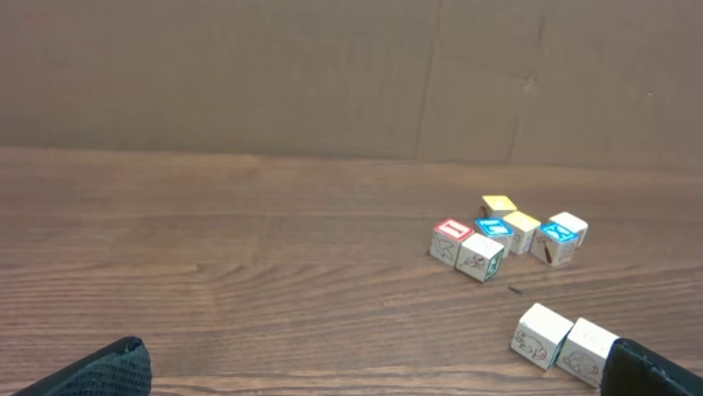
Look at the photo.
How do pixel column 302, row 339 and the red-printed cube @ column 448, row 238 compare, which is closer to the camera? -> Pixel column 302, row 339
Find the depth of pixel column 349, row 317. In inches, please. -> 13.6in
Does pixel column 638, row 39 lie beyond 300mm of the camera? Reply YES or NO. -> YES
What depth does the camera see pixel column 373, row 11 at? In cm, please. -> 54.4cm
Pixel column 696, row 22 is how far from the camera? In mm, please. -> 573mm
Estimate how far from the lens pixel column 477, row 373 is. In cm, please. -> 30.3cm
